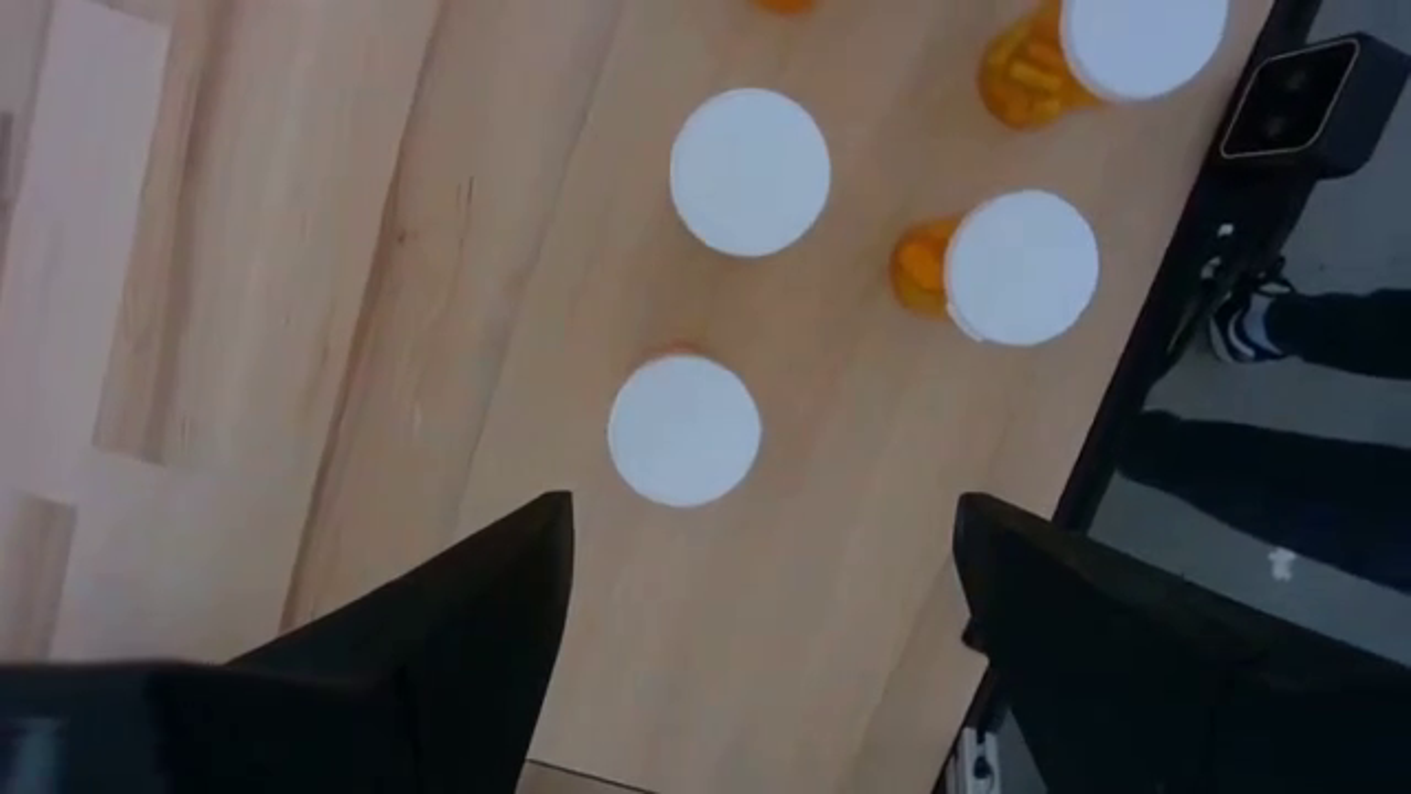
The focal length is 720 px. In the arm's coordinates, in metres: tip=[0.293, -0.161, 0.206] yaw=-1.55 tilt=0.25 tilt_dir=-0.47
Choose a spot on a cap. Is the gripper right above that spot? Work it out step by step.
Cap: pixel (686, 431)
Where the gripper would land: (705, 423)
Error right in the picture: about -0.006 m
Error up in the picture: about -0.002 m
Picture right, in the arm's axes = (cos(yaw), sin(yaw)) = (cos(-1.55), sin(-1.55)) = (0.021, -1.000)
Picture up, in the arm's axes = (-sin(yaw), cos(yaw)) = (1.000, 0.021)
Move = error right * picture right + error up * picture up = -0.006 * (0.021, -1.000) + (-0.002) * (1.000, 0.021) = (-0.002, 0.006) m
New position = tip + move = (0.293, -0.161) + (-0.002, 0.006) = (0.291, -0.155) m
Length of the move = sqrt((-0.002)^2 + 0.006^2) = 0.006 m
Lined up (within 0.02 m)? 0.006 < 0.02, so yes
